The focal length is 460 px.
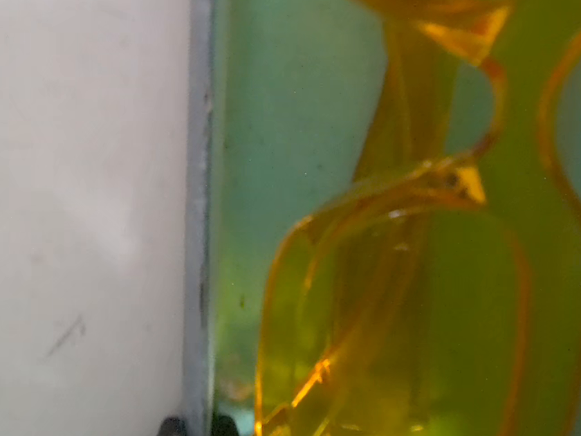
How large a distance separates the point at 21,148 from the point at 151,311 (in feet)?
0.122

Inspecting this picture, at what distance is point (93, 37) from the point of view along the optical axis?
0.069 meters

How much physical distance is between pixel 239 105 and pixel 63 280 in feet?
0.143

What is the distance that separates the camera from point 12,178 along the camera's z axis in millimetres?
70

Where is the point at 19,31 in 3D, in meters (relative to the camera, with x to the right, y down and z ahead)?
(-0.042, -0.027, 0.064)

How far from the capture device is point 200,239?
86 millimetres

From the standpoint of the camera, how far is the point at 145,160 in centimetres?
7.9

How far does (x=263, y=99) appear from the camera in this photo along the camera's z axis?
3.38 inches

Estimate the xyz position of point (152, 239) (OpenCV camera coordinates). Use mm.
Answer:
(-26, 4, 84)

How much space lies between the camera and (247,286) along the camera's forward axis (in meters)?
0.093

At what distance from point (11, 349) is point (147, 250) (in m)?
0.029

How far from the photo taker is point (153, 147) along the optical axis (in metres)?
0.079

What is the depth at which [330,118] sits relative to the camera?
3.60 inches

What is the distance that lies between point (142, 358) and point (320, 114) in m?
0.056

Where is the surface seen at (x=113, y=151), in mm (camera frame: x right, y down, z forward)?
(-31, -11, 76)

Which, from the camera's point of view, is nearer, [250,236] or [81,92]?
[81,92]

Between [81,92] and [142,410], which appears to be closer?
[81,92]

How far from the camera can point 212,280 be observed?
0.293 feet

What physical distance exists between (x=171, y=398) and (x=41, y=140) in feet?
0.179

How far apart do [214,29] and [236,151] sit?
0.069 ft
